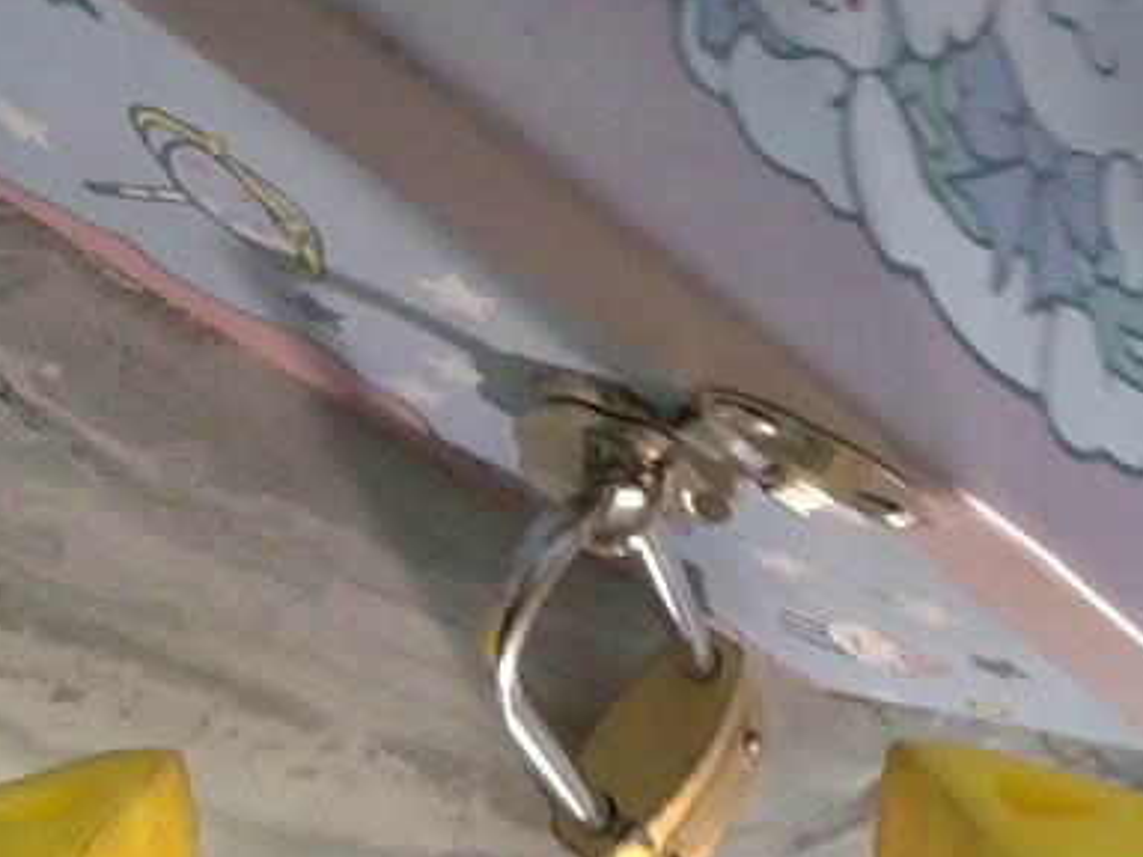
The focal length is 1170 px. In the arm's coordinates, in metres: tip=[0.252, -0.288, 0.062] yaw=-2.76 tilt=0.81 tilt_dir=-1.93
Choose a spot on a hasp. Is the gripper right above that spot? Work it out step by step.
Hasp: pixel (712, 456)
Where the gripper would land: (296, 725)
Offset right in the picture ≈ 0.010 m
Offset up in the picture ≈ 0.028 m
Picture right, in the arm's axes = (cos(yaw), sin(yaw)) = (cos(-2.76), sin(-2.76)) = (-0.928, -0.372)
Picture up, in the arm's axes = (-sin(yaw), cos(yaw)) = (0.372, -0.928)
Move = offset right · picture right + offset up · picture up = 0.010 · (-0.928, -0.372) + 0.028 · (0.372, -0.928) = (0.001, -0.030) m
Target = tip + move = (0.252, -0.288) + (0.001, -0.030) = (0.253, -0.318) m
Distance to move = √(0.001² + (-0.030)²) = 0.030 m
Lined up (within 0.02 m)? 0.030 ≥ 0.02, so no
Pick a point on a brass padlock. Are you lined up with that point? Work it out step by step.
Brass padlock: pixel (668, 751)
Where the gripper would land: (296, 725)
Offset right in the picture ≈ 0.035 m
Offset up in the picture ≈ -0.003 m
Picture right, in the arm's axes = (cos(yaw), sin(yaw)) = (cos(-2.76), sin(-2.76)) = (-0.928, -0.372)
Picture up, in the arm's axes = (-sin(yaw), cos(yaw)) = (0.372, -0.928)
Move = offset right · picture right + offset up · picture up = 0.035 · (-0.928, -0.372) + (-0.003) · (0.372, -0.928) = (-0.034, -0.010) m
Target = tip + move = (0.252, -0.288) + (-0.034, -0.010) = (0.218, -0.298) m
Distance to move = √((-0.034)² + (-0.010)²) = 0.035 m
Lined up (within 0.02 m)? 0.035 ≥ 0.02, so no
